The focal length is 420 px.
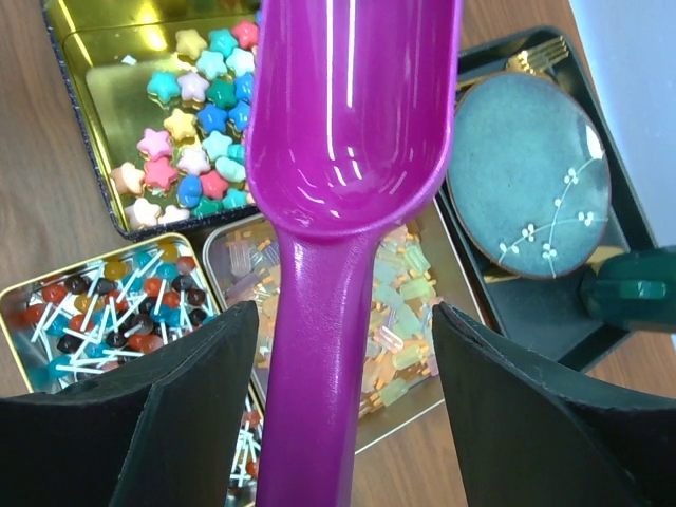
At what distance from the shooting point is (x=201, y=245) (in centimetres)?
31.3

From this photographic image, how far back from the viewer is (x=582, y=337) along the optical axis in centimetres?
44.8

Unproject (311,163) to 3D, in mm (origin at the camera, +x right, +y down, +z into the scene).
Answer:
(-11, -29, 126)

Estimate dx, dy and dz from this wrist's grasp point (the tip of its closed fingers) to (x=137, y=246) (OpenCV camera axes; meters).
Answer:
(-0.136, -0.027, 0.123)

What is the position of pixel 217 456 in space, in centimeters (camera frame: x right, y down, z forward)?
(-3.3, 5.0, 10.5)

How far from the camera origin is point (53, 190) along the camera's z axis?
0.975ft

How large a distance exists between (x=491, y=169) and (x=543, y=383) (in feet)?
1.234

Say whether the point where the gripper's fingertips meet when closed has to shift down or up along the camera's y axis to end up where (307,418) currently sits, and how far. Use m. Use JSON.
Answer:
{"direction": "down", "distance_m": 0.021}

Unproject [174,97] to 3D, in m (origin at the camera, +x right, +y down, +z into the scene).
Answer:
(-0.133, -0.126, 0.319)

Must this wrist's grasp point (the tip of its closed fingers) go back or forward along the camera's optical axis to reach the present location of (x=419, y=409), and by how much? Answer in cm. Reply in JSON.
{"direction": "forward", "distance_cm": 17.1}

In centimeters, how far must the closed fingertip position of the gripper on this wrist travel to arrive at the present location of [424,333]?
24.1

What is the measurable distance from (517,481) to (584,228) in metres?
0.431

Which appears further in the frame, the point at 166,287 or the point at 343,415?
the point at 166,287

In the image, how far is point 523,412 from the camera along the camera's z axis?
0.236 ft

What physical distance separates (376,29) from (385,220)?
0.062m

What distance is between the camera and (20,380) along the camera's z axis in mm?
281

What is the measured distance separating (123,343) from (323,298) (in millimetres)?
243

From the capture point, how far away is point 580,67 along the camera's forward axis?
45.6 centimetres

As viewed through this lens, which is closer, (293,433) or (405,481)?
(293,433)

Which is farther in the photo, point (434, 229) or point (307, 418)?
point (434, 229)

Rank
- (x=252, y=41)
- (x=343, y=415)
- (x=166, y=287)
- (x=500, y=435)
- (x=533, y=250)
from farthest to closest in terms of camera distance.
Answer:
(x=533, y=250)
(x=252, y=41)
(x=166, y=287)
(x=343, y=415)
(x=500, y=435)

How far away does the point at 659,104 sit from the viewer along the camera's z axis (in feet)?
1.461

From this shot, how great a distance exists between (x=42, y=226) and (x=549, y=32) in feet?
1.681

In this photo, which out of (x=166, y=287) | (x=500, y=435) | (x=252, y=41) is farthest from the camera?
(x=252, y=41)

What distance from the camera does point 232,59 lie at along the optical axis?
333 millimetres

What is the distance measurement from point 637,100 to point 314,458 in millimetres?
546

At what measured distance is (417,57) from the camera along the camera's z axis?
0.118m
